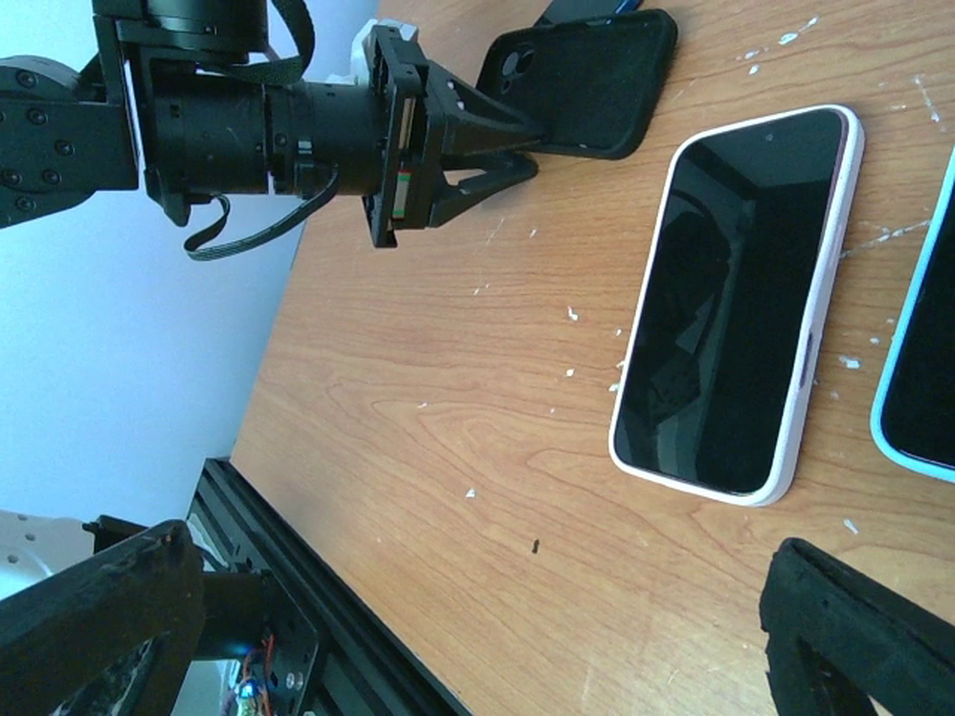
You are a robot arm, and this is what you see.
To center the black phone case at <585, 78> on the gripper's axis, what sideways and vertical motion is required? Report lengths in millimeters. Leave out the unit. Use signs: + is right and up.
(+56, +60)
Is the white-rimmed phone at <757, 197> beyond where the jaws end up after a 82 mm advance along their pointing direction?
Yes
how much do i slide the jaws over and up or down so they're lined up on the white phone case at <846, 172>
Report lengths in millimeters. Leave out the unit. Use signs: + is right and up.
(+125, +36)
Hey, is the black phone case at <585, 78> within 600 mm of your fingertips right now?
Yes
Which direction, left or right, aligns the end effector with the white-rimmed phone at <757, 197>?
right
